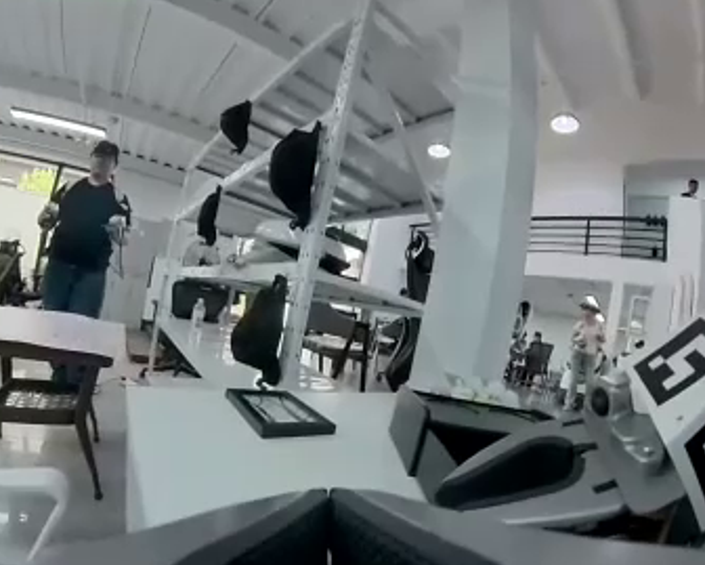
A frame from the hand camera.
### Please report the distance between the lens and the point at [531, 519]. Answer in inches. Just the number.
4.9

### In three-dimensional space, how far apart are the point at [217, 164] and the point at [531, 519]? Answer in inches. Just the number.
102.9

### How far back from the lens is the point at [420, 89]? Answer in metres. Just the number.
1.224

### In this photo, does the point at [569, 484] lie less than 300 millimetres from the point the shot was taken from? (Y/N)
Y

